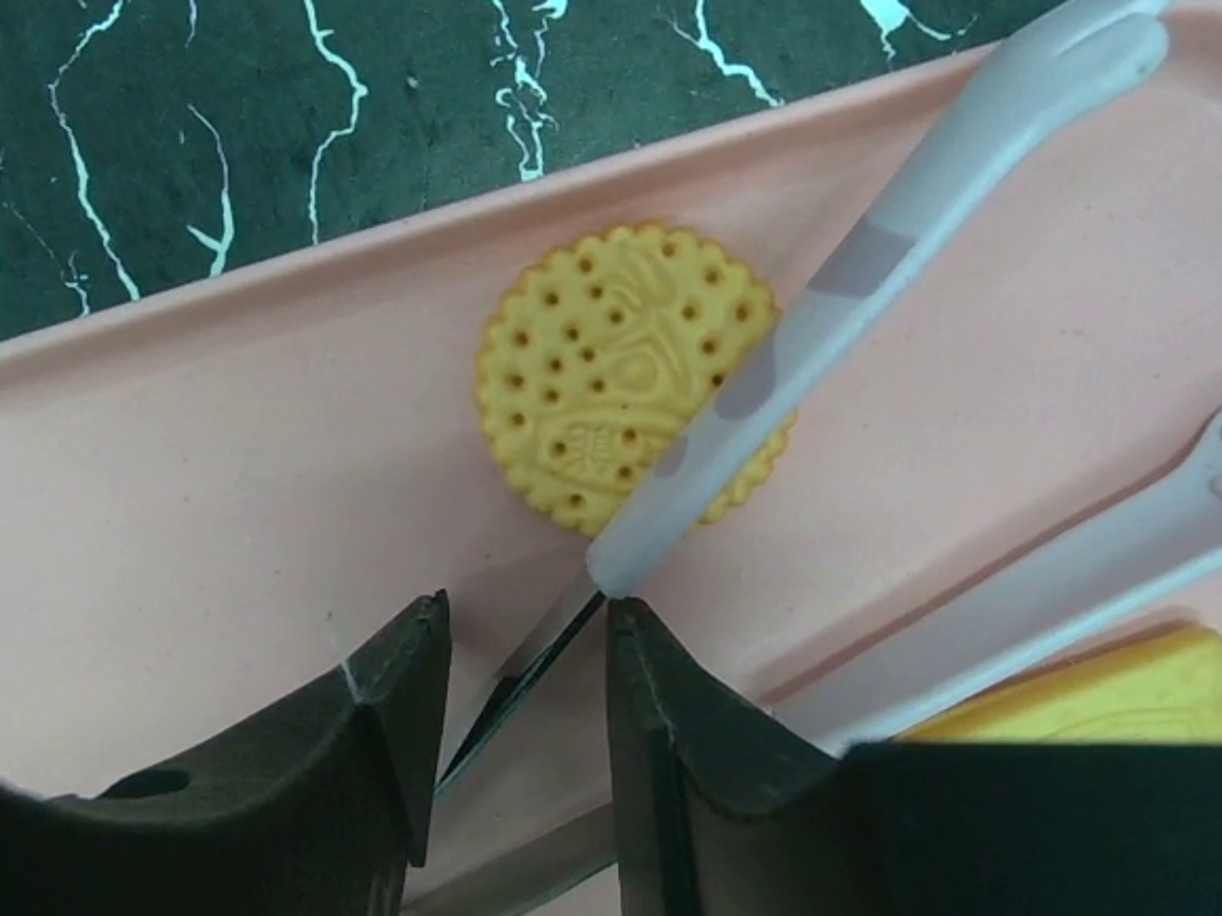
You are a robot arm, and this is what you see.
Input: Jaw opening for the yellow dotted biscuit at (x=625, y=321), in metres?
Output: 0.046m
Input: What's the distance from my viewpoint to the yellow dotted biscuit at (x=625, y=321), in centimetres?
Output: 13.7cm
